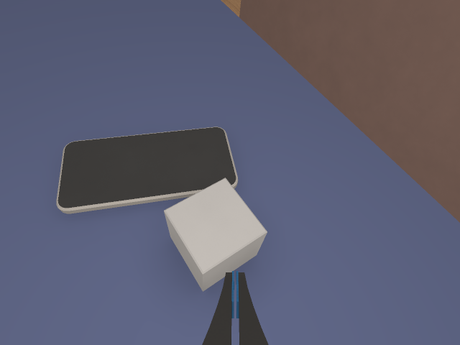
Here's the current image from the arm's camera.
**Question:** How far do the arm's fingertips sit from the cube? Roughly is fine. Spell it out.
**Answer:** Six centimetres.

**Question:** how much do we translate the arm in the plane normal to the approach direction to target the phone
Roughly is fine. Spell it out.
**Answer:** Left by eight centimetres, then up by three centimetres.

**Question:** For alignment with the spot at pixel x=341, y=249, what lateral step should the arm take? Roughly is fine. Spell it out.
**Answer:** Right by nine centimetres.

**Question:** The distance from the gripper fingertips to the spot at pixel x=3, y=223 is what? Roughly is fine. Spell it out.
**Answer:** Twenty-one centimetres.

